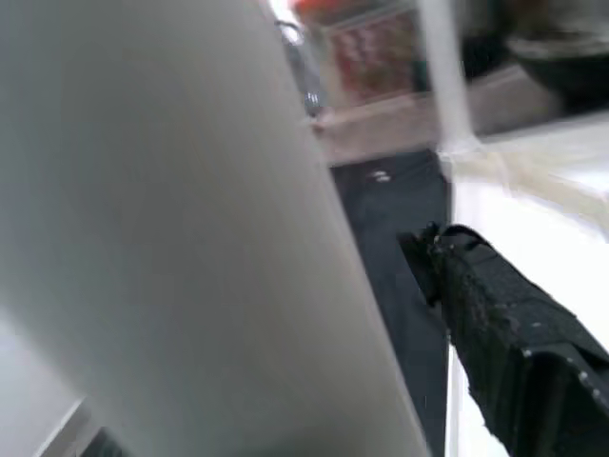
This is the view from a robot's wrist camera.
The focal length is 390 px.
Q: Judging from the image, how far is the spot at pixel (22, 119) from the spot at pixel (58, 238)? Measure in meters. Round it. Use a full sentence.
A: The real-world distance between the spot at pixel (22, 119) and the spot at pixel (58, 238) is approximately 0.02 m.
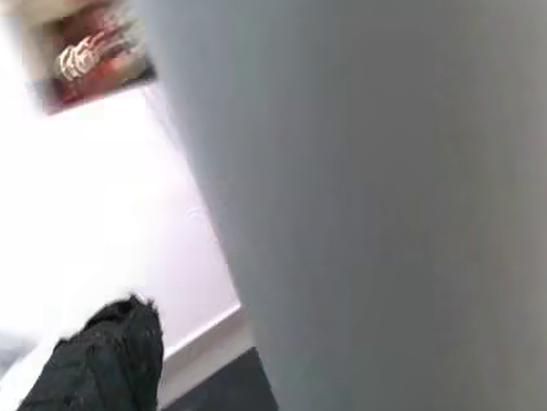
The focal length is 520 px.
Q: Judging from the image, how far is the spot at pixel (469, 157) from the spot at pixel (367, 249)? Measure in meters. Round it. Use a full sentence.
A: The real-world distance between the spot at pixel (469, 157) and the spot at pixel (367, 249) is approximately 0.01 m.
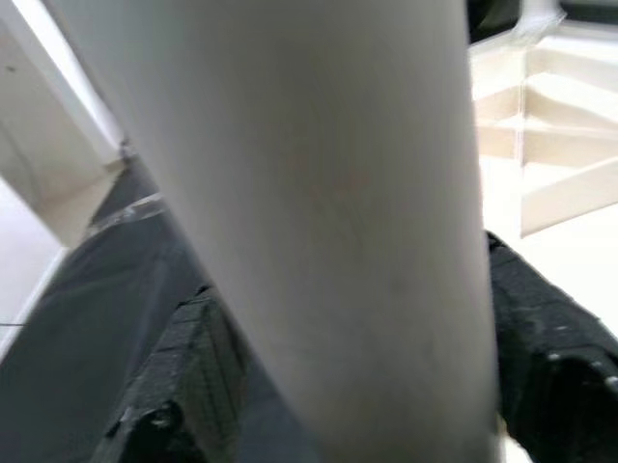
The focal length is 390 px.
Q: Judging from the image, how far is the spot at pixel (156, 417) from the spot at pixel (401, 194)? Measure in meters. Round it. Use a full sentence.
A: The real-world distance between the spot at pixel (156, 417) and the spot at pixel (401, 194) is approximately 0.05 m.
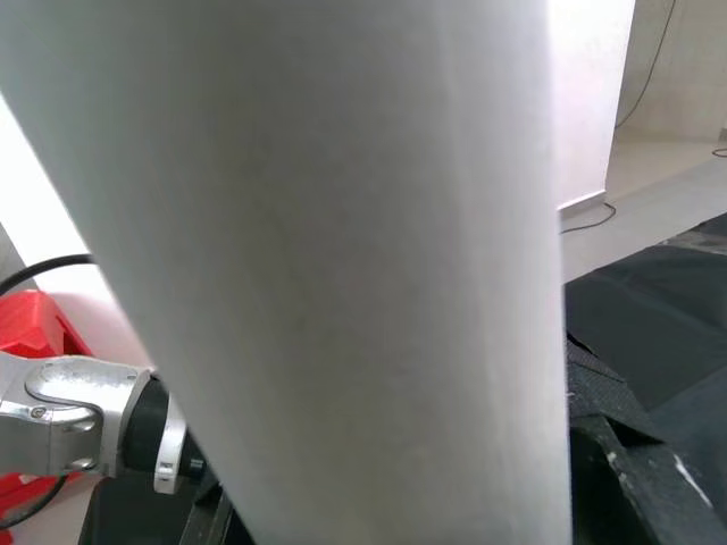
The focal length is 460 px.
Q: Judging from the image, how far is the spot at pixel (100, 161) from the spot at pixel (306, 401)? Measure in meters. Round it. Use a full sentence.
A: The real-world distance between the spot at pixel (100, 161) and the spot at pixel (306, 401) is approximately 0.03 m.
